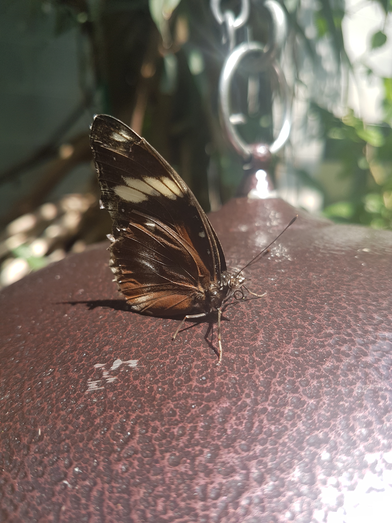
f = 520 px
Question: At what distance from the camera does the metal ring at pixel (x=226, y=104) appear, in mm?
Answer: 175 millimeters.

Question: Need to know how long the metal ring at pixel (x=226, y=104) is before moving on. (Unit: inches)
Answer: Maybe 1.4 inches.

